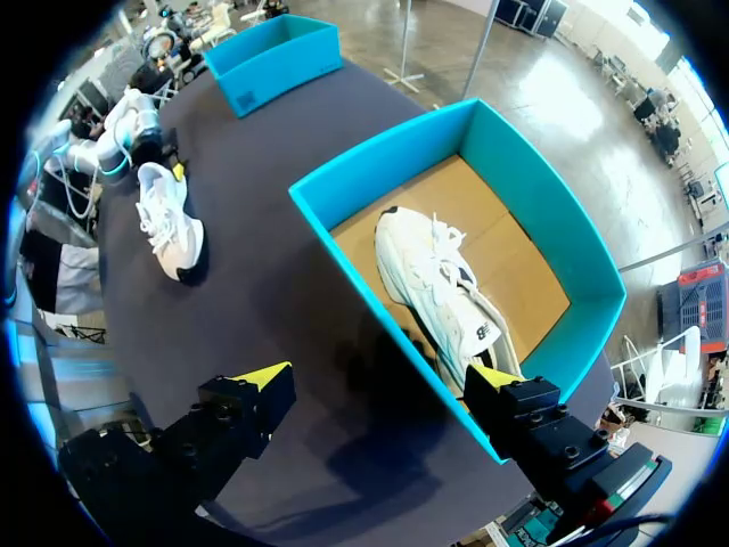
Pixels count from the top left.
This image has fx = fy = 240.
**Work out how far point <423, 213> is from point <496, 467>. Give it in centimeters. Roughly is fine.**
47 centimetres

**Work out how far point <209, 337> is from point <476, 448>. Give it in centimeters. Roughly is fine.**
49 centimetres

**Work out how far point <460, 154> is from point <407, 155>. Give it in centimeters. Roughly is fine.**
15 centimetres

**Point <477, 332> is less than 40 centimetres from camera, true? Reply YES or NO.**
YES

